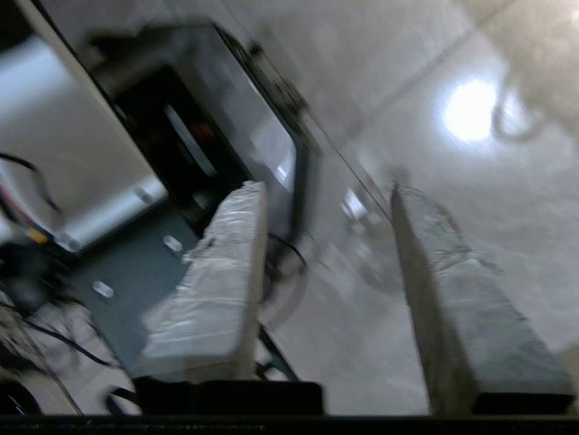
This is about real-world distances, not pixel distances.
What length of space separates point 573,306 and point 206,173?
27.50 inches

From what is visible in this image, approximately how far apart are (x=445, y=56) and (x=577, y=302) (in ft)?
1.682

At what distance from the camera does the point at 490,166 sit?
0.725 metres

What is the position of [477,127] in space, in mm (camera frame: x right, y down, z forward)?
(354, -170, 726)

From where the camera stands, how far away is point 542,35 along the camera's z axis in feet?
2.200

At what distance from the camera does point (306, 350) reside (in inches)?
33.17

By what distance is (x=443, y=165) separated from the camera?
75.6 centimetres

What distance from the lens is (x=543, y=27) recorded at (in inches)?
26.32

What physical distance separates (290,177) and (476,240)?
0.401 m

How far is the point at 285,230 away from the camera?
24.74 inches

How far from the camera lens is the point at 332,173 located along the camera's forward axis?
2.705 feet

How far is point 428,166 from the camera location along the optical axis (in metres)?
0.765

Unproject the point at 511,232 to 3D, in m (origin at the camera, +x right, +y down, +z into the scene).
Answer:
(0.417, 0.028, 0.721)

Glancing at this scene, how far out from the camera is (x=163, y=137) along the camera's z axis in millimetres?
682

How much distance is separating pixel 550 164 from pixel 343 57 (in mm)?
443

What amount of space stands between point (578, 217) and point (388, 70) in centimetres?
44.2

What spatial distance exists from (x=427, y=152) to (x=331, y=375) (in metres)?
0.502

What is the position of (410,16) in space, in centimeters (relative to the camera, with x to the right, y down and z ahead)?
(23.2, -38.6, 74.2)
